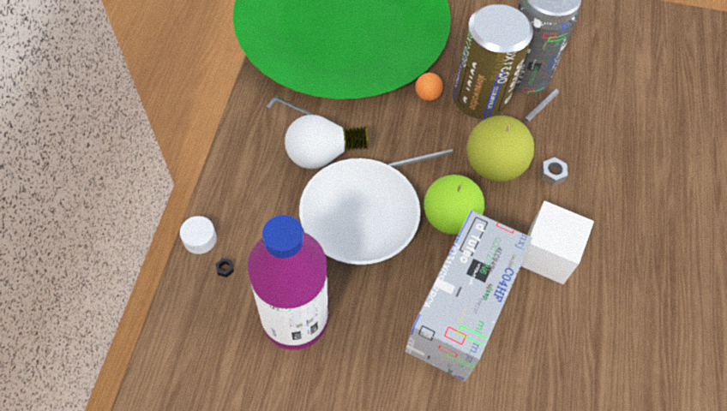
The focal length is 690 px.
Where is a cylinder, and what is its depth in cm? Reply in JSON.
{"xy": [198, 235], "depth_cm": 69.0}
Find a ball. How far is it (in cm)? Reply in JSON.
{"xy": [429, 86], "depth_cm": 78.3}
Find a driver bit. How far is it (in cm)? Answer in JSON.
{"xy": [421, 158], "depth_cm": 76.3}
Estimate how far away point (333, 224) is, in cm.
71.9
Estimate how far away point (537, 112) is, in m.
0.800
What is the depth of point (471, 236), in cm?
64.1
